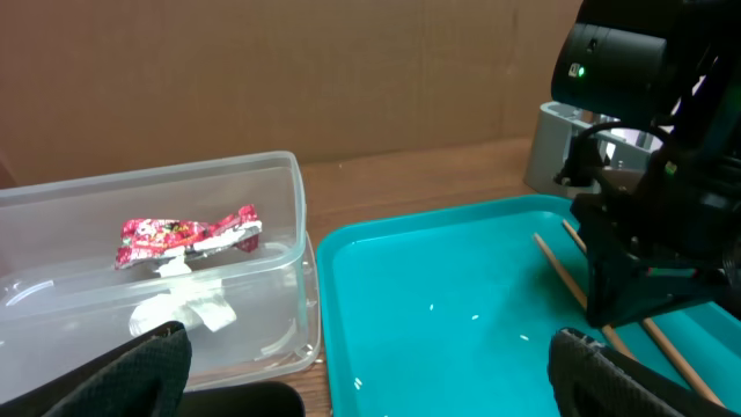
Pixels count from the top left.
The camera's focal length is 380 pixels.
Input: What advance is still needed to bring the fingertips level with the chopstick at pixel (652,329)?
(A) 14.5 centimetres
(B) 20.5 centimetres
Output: A
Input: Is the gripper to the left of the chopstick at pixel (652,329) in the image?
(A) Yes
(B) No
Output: A
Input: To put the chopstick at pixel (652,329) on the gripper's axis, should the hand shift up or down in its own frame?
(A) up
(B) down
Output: B
